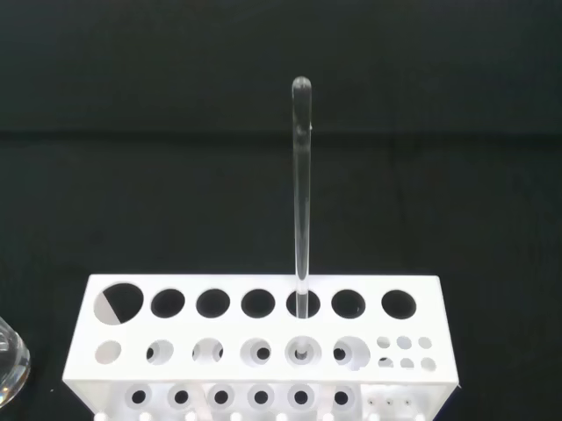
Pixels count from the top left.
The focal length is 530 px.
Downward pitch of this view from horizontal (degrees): 53°
